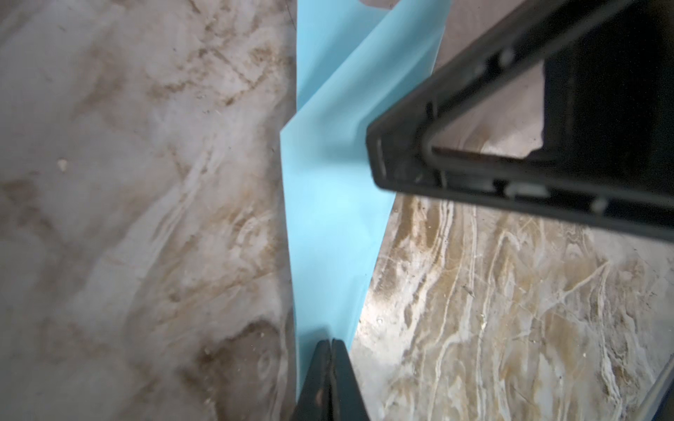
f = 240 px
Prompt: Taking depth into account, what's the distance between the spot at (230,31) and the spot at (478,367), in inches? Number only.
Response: 7.4

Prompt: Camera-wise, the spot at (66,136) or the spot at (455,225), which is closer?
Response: spot at (66,136)

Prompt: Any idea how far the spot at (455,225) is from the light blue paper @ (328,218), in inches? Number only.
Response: 2.8

